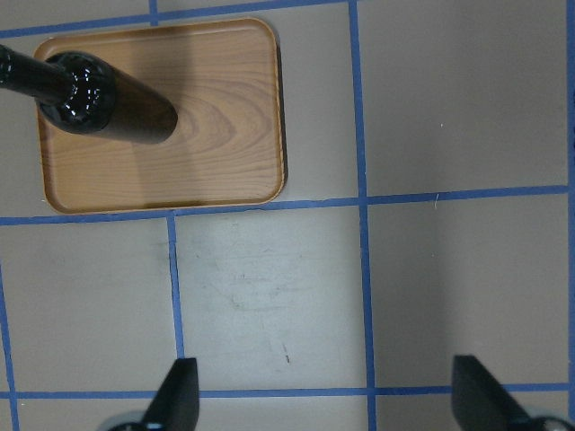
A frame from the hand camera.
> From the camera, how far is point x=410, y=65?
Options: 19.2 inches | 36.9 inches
19.2 inches
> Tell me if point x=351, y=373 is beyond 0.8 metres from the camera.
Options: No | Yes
No
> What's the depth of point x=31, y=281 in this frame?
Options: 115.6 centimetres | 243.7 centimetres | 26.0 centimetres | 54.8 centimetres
54.8 centimetres
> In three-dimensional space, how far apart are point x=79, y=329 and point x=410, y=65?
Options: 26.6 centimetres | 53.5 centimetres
53.5 centimetres
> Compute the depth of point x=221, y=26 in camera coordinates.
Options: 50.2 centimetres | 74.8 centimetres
50.2 centimetres
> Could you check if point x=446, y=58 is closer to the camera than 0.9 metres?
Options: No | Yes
Yes
